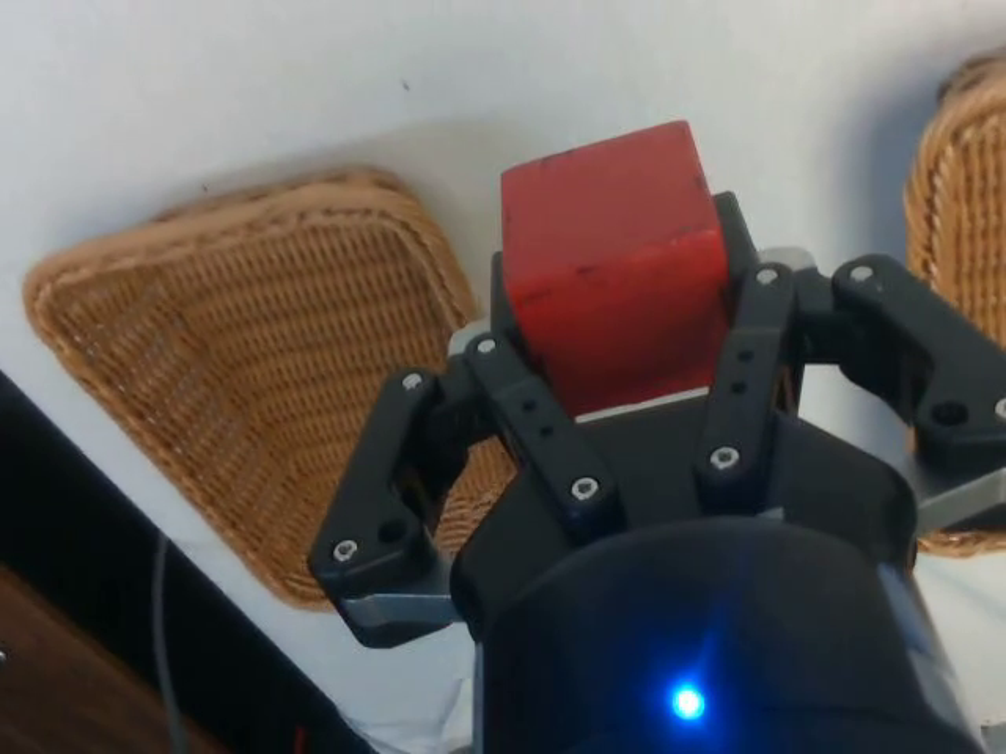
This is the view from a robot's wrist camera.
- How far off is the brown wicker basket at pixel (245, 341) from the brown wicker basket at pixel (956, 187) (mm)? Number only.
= 352
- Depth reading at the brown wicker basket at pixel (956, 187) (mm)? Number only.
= 415
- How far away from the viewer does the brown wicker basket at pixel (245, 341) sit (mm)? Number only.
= 512
